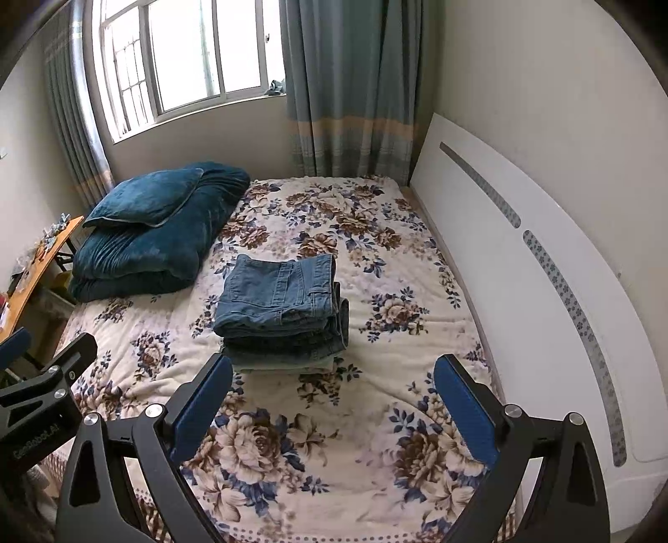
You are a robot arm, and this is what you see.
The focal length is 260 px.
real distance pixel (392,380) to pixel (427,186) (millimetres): 865
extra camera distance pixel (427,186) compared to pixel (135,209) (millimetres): 362
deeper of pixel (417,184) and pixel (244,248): pixel (417,184)
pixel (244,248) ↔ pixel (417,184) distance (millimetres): 853
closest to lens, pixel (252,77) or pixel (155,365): pixel (155,365)
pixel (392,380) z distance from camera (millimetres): 532
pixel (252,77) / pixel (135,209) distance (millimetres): 922
